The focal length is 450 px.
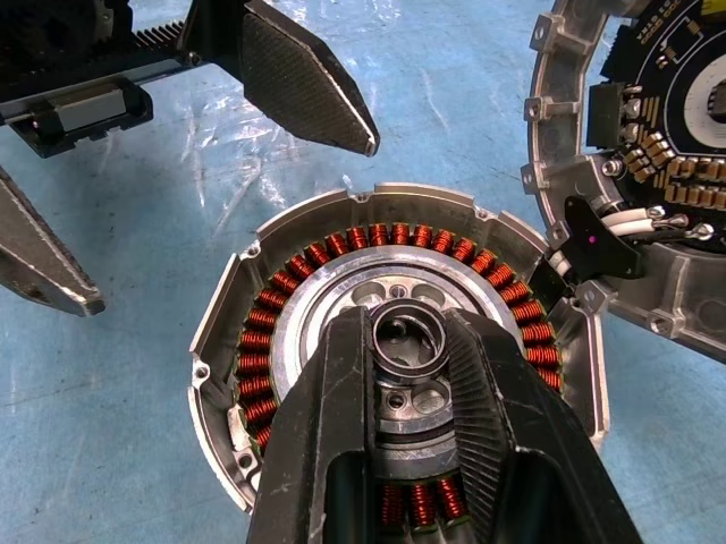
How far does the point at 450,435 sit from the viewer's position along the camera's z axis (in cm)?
8.9

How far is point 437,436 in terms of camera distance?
89 mm

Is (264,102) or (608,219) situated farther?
(264,102)

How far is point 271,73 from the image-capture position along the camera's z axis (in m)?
0.124

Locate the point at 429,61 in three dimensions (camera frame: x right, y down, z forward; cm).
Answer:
(3.6, -10.7, 22.3)

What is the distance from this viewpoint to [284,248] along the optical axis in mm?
122

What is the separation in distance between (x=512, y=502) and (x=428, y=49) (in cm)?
22.6

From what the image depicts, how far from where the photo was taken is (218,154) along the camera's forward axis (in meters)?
0.187

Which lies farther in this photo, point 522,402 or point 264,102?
point 264,102

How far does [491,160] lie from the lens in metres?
0.180

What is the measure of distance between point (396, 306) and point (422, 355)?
0.013m

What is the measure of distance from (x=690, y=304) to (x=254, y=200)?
14.0 cm

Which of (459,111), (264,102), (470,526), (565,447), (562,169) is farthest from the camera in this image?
(459,111)

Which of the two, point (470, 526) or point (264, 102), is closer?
point (470, 526)

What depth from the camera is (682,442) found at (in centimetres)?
11.9

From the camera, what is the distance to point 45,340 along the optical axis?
141 millimetres

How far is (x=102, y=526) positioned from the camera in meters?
0.111

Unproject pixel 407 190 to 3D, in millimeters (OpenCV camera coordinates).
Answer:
(14, -23, 125)

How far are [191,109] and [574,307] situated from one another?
0.598ft

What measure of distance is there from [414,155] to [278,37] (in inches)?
3.21

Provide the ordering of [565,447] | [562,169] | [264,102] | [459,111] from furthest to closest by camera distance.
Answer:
1. [459,111]
2. [264,102]
3. [562,169]
4. [565,447]

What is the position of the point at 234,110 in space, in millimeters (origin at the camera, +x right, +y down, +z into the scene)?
(-56, -75, 204)

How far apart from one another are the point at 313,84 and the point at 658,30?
76 millimetres
